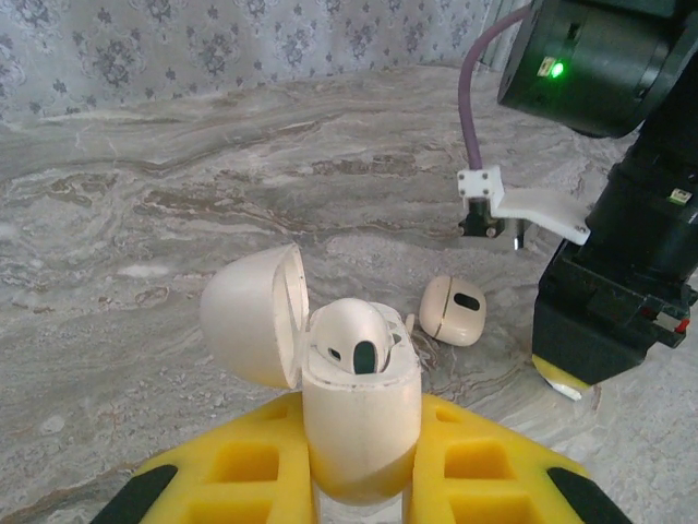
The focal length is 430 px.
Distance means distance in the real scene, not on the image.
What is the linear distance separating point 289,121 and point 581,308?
38.1 centimetres

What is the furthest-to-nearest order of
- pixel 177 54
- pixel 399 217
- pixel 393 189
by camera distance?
pixel 177 54 > pixel 393 189 > pixel 399 217

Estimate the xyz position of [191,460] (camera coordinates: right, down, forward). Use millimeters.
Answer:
(-24, 29, 63)

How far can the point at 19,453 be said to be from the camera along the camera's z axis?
8.20 inches

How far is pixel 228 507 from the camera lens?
0.055 meters

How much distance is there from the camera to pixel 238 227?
13.84 inches

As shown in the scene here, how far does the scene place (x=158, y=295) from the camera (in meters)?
0.290

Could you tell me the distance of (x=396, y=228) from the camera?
15.03 inches

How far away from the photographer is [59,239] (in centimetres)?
31.3

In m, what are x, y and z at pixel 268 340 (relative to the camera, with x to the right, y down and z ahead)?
(-0.013, 0.012, 0.065)

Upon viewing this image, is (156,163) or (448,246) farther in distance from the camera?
(156,163)

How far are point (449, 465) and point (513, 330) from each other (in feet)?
0.884

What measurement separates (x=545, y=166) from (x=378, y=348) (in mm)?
516

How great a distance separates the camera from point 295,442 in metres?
0.068

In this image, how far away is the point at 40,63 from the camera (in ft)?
1.391

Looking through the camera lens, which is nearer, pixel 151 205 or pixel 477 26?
pixel 151 205

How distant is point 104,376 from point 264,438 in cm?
21.9
